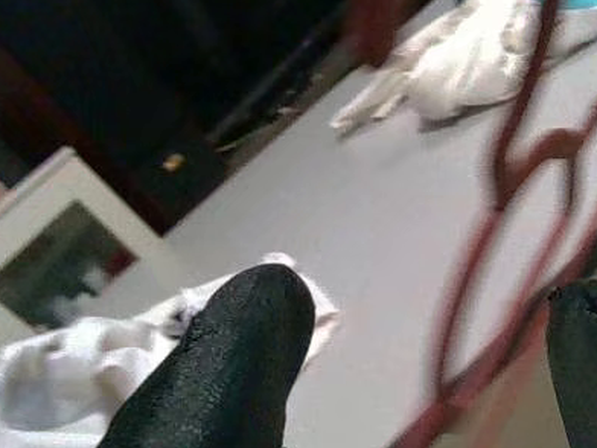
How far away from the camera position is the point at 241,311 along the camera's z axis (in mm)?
82

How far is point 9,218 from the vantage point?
1.217 m

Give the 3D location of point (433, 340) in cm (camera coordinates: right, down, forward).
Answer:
(6.5, 5.7, 29.3)

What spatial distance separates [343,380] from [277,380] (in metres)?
0.247

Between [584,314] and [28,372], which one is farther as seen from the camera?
[28,372]

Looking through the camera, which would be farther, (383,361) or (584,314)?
(383,361)

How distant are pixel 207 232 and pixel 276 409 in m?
0.734

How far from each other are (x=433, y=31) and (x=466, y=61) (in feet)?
0.465

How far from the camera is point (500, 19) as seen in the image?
486 millimetres

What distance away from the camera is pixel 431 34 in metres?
0.611

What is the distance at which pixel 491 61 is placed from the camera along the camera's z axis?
0.471 meters

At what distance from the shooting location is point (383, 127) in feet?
2.100

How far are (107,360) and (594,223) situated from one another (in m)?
0.289

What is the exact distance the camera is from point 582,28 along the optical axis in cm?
43.9

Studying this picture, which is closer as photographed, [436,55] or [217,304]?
[217,304]

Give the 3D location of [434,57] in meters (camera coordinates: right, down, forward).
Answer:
(0.112, -0.136, 0.507)

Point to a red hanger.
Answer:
(538, 188)

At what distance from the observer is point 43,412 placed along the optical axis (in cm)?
38.5
